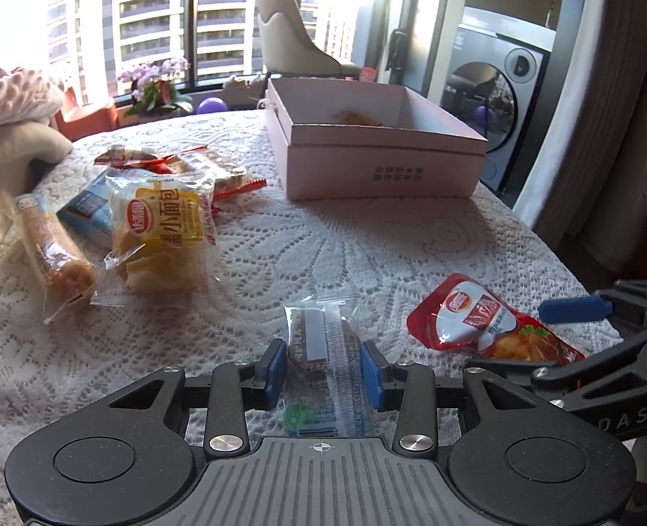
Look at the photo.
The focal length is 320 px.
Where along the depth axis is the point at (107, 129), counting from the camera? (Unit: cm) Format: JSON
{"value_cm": 132.4}
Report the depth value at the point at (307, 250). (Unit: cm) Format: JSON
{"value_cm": 22.8}
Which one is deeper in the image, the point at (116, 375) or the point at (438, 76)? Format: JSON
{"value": "point at (438, 76)"}
